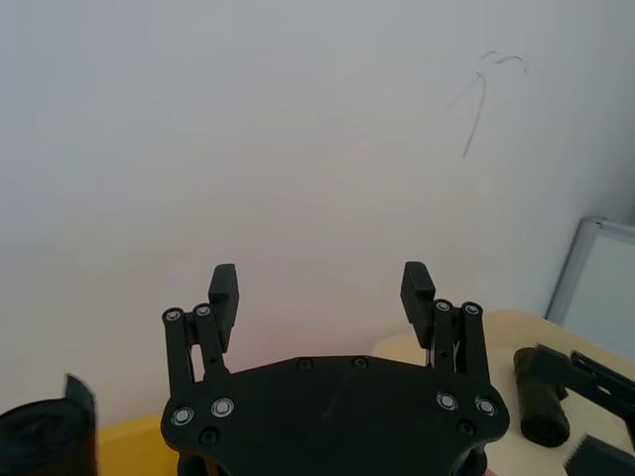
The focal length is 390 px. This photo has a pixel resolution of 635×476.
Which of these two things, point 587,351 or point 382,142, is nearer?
point 382,142

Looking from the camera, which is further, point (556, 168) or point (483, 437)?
point (556, 168)

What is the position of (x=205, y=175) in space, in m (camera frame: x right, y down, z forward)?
(-0.103, -0.062, 0.358)

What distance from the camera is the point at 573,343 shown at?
22.74 inches

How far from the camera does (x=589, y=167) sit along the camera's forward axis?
73.1cm

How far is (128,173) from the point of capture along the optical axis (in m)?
0.322

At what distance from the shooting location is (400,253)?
53.6cm

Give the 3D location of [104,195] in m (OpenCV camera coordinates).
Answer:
(-0.175, -0.038, 0.318)

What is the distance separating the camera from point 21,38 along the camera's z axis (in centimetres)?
26.1

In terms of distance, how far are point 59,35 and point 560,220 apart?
0.804 meters

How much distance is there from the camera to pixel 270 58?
0.354 m

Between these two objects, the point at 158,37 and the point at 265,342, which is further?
the point at 265,342

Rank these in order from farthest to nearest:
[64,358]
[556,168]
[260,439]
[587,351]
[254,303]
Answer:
[556,168], [587,351], [254,303], [64,358], [260,439]

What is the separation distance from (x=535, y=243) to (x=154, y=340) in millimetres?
665

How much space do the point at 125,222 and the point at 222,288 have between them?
0.220 metres

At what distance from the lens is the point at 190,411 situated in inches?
3.90

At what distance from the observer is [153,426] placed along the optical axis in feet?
1.016

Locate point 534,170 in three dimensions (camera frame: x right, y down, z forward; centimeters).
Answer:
(35.6, -12.0, 64.1)

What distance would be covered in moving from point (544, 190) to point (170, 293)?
0.631 meters

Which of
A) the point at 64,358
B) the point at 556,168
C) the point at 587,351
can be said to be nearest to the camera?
the point at 64,358

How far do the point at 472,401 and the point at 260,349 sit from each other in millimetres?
380

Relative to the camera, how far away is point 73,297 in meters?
0.332

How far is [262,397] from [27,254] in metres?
0.294
